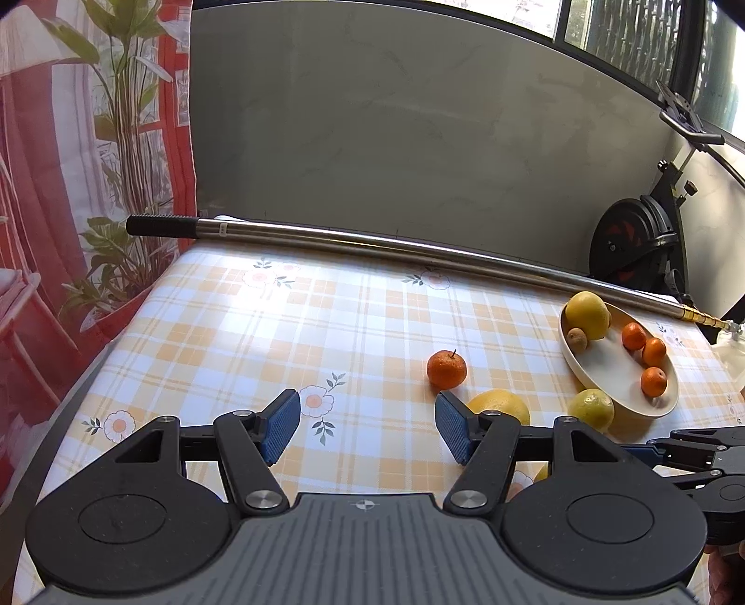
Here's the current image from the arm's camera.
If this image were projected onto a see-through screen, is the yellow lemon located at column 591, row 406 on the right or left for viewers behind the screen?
Left.
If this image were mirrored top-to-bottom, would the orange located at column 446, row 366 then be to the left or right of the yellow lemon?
Left.
